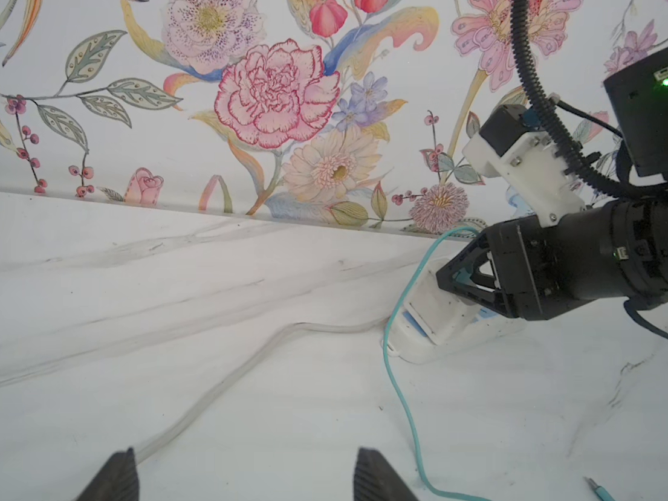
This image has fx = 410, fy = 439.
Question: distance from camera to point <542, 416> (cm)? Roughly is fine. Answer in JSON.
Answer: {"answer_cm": 43}

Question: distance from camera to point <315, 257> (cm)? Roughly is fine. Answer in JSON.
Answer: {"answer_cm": 53}

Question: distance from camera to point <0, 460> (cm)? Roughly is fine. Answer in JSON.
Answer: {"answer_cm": 24}

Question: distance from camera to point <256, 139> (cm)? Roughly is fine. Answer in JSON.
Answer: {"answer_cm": 54}

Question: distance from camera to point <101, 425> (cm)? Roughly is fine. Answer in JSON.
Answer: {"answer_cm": 28}

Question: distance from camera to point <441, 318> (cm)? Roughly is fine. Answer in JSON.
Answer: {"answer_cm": 39}

